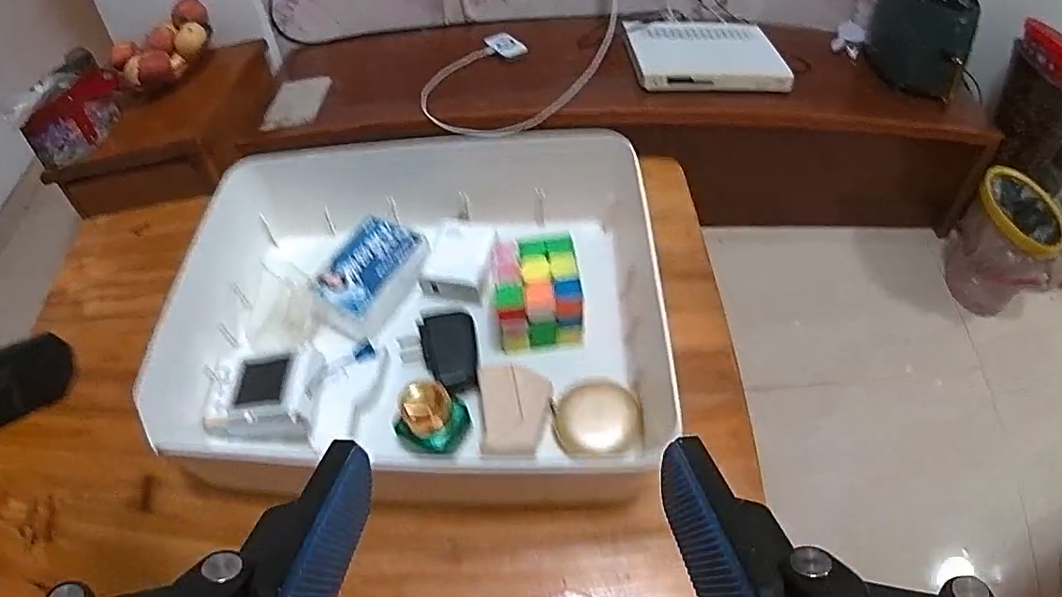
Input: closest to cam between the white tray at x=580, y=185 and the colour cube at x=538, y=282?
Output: colour cube
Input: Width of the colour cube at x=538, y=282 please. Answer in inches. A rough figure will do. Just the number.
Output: 2
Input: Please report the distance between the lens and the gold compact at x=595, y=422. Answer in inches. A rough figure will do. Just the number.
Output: 13
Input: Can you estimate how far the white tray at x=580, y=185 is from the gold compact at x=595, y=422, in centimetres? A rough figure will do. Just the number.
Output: 18
